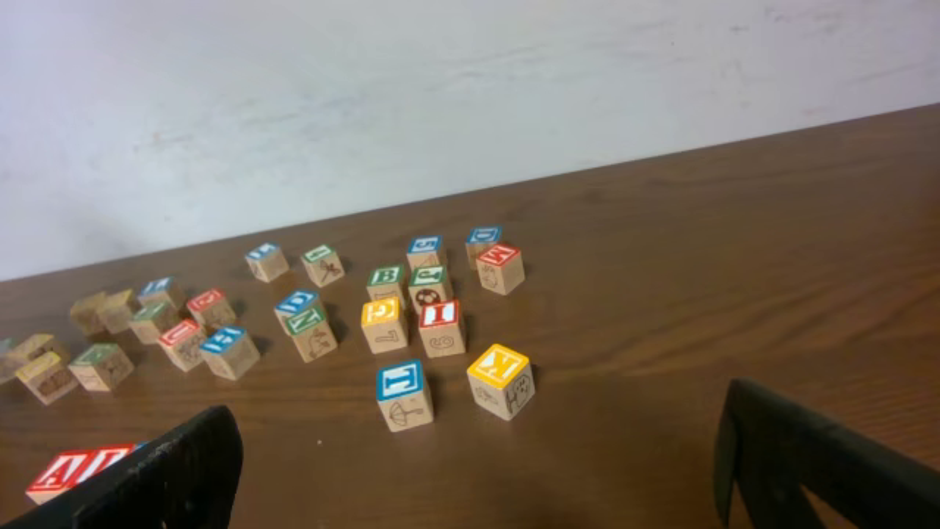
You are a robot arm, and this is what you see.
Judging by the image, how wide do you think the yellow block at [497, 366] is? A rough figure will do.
around 3 centimeters

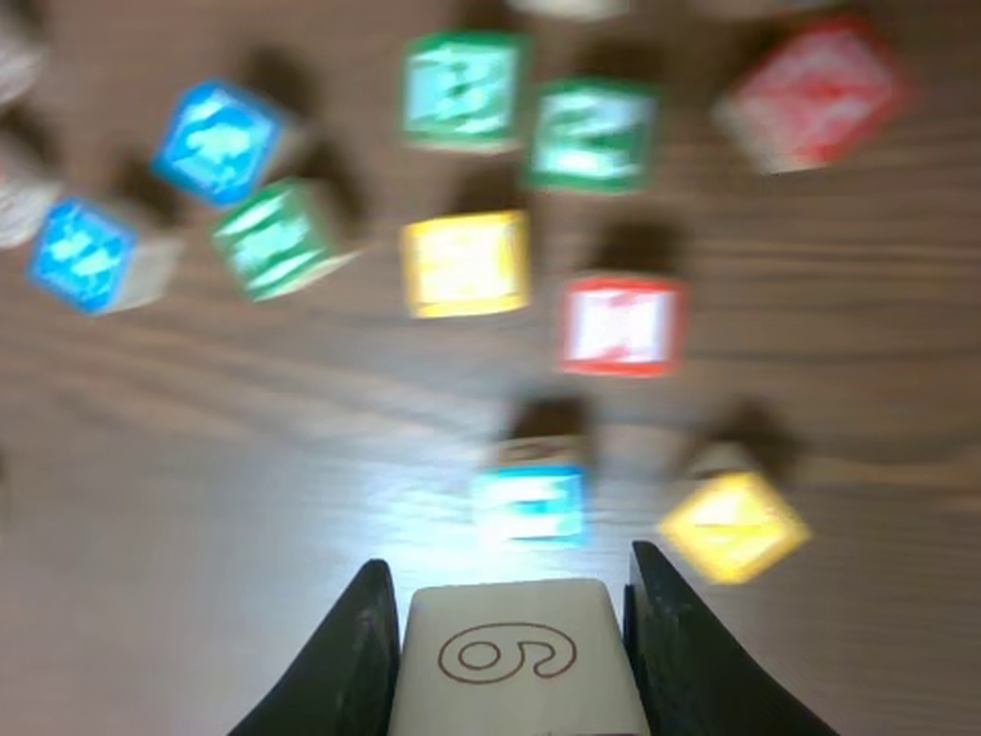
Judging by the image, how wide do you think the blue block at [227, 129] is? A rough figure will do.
around 3 centimeters

